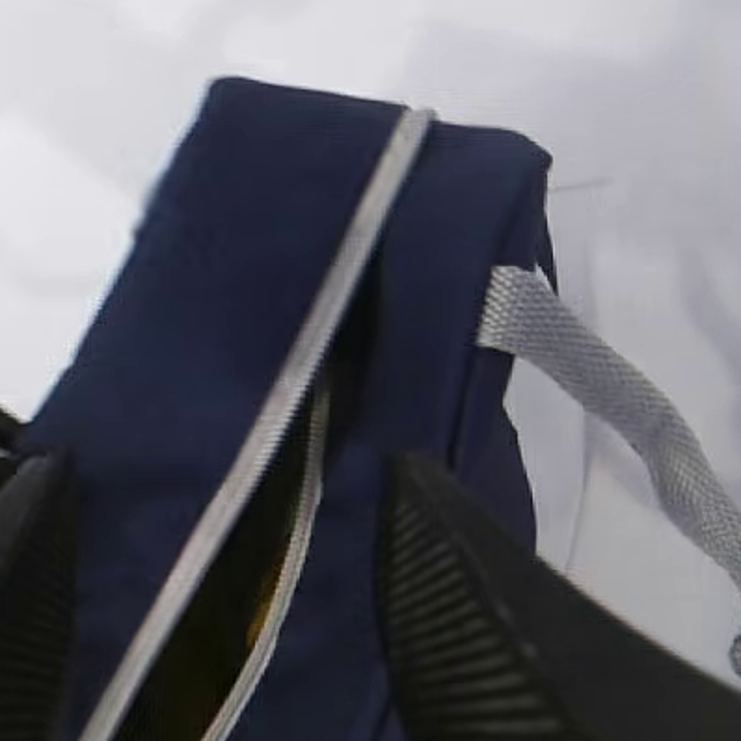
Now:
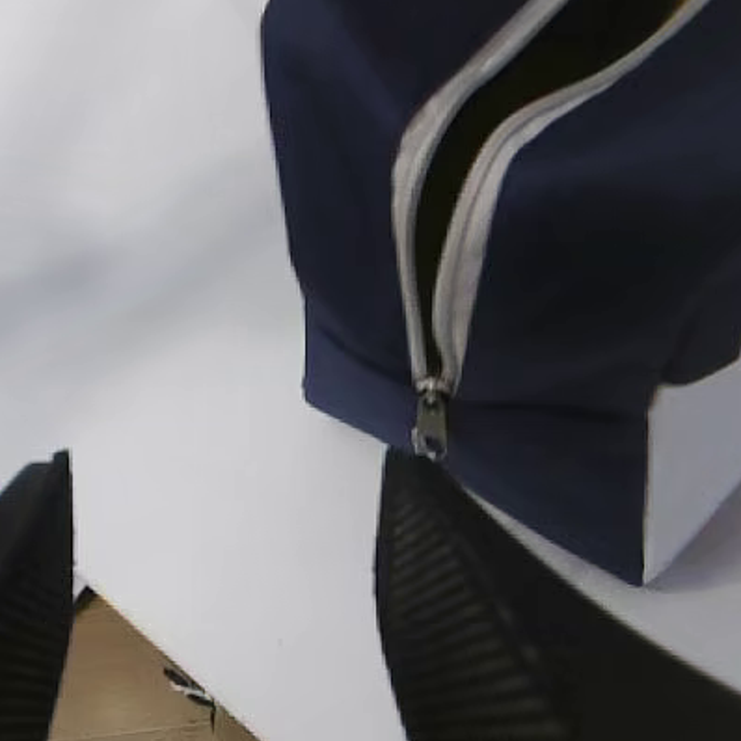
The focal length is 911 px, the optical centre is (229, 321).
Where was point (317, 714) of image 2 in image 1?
out of view
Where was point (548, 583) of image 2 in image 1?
on the gripper
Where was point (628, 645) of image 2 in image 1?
on the gripper
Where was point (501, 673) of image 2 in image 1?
on the gripper
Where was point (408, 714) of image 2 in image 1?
on the gripper
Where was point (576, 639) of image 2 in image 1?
on the gripper
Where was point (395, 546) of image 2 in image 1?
on the gripper
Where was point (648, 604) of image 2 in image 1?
out of view
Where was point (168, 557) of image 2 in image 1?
out of view
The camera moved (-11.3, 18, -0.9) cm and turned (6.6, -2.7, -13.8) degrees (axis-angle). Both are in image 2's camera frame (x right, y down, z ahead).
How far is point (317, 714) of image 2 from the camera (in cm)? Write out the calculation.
Same point in image 1: out of view, so can't triangulate
Depth ≈ 30.6 cm
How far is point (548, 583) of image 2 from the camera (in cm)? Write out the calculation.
Same point in image 1: it moves with the camera, so can't triangulate
Depth ≈ 8.6 cm
